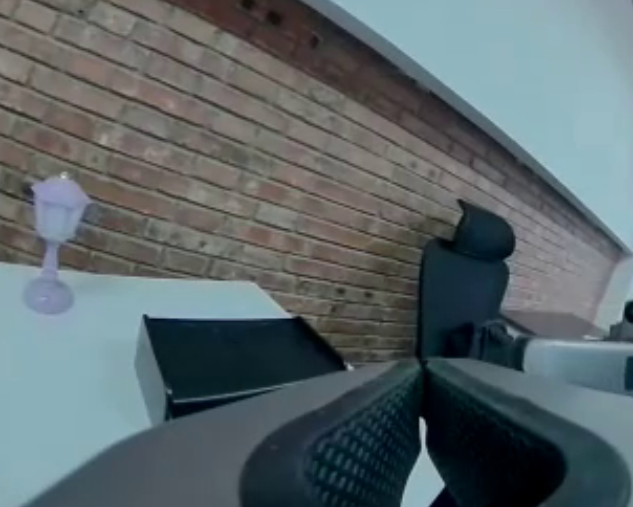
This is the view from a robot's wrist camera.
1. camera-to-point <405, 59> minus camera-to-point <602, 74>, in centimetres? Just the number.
-24.1
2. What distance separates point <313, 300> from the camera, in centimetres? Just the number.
97.9
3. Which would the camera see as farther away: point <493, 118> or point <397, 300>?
point <397, 300>
